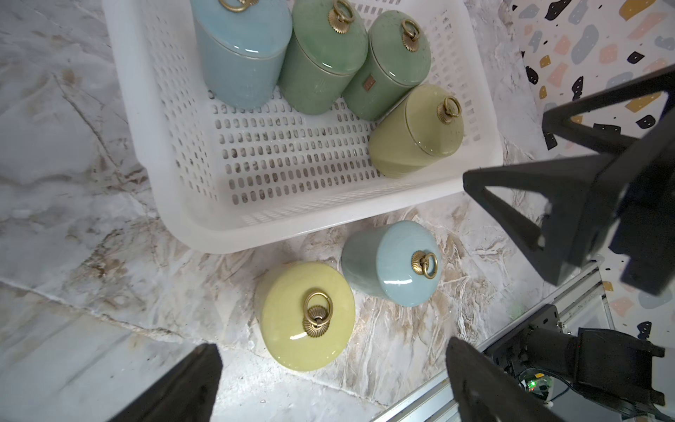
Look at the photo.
How wide does the hand have to open to take the yellow-green canister at [418, 135], in cm? 7.4 cm
